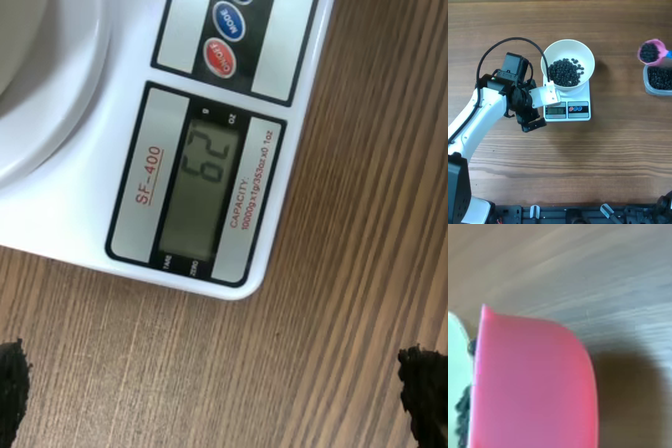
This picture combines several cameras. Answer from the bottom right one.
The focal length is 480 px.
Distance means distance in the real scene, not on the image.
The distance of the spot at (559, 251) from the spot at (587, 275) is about 2.0 inches.
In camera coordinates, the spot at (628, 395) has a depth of 13.5 inches.
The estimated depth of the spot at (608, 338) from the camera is 14.5 inches.
